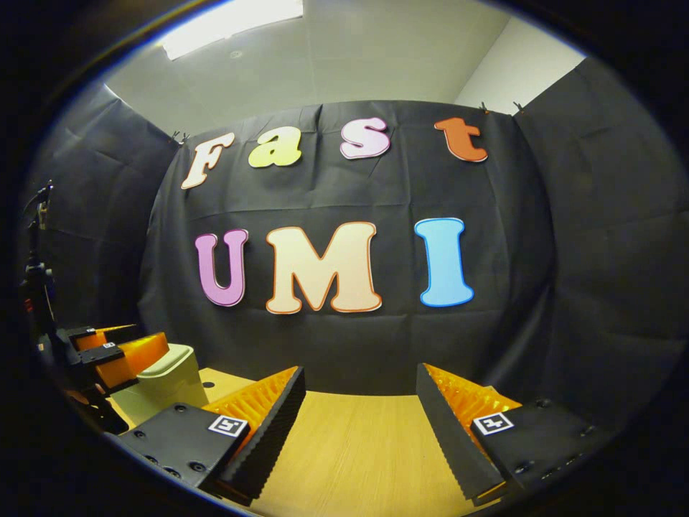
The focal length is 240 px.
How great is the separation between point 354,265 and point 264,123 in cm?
87.5

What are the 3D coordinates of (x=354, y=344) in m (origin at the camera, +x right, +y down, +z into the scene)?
(0.026, 0.287, 0.636)

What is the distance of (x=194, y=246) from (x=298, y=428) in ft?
2.65

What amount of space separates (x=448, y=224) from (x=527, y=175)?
1.553 feet

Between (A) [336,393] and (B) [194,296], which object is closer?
(A) [336,393]

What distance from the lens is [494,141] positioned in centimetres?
67.4

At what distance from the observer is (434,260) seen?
62.5cm

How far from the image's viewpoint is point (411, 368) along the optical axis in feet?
1.95

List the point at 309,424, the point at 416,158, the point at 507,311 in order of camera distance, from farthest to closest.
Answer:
1. the point at 416,158
2. the point at 507,311
3. the point at 309,424

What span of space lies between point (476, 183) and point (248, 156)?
0.88m

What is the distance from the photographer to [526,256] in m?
0.58

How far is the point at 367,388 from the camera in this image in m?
0.61

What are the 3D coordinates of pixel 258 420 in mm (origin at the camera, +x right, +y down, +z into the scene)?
(-43, 85, 77)

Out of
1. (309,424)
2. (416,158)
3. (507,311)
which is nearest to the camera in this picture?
(309,424)

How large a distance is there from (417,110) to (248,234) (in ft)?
2.98

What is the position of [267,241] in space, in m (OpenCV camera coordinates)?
(-0.254, -0.063, 0.724)

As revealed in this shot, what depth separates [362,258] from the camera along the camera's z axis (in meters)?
0.67

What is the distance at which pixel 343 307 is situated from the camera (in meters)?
0.66

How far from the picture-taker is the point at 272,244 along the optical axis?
2.357 feet

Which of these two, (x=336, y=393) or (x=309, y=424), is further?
(x=336, y=393)

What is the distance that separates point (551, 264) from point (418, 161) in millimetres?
635

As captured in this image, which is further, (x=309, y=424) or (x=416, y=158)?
(x=416, y=158)

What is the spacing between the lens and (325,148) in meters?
0.78
